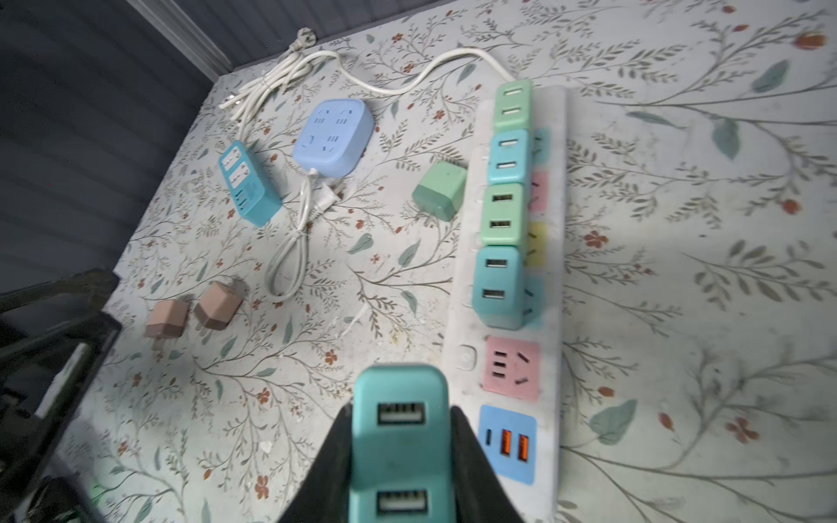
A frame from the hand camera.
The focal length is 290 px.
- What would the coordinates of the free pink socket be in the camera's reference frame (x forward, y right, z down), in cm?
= (19.4, 7.2, 7.1)
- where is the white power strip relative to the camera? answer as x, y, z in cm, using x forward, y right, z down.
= (22.7, 11.8, -5.3)
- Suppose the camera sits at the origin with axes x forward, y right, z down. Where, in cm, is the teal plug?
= (7.5, -0.1, 4.3)
